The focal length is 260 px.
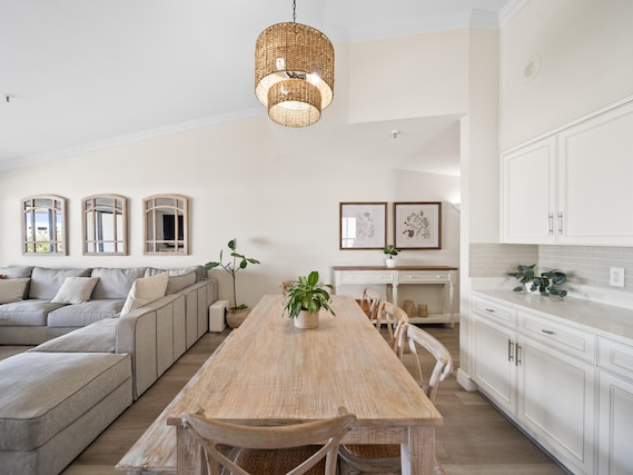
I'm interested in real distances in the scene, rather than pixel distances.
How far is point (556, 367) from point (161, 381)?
297 centimetres

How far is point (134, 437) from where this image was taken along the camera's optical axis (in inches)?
66.4

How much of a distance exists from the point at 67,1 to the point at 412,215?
4.21 metres

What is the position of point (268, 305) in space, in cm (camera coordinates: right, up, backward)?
(-38, -53, -204)

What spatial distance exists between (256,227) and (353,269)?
5.29 feet

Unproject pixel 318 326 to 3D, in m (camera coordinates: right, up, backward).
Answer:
(0.01, -0.55, -1.60)

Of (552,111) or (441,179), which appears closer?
(552,111)

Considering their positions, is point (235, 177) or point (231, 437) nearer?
point (231, 437)

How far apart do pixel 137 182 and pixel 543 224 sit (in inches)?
195

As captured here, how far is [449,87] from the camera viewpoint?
234 centimetres

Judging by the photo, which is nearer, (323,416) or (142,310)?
(323,416)

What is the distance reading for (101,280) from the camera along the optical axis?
140 inches

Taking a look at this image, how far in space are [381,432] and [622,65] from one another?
230cm

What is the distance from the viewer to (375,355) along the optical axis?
1.22 m

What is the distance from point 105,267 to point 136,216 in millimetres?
913

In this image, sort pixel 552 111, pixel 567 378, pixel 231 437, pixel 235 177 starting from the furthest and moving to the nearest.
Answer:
pixel 235 177
pixel 552 111
pixel 567 378
pixel 231 437

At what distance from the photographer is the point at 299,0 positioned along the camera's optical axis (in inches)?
82.4

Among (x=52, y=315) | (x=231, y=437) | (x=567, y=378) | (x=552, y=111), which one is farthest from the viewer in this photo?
(x=52, y=315)

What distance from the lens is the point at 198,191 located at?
13.1ft

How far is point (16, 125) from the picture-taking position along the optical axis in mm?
3214

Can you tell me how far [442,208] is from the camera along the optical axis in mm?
4107

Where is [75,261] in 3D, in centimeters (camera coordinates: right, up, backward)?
(-383, -39, -400)

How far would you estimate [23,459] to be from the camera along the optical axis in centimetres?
127
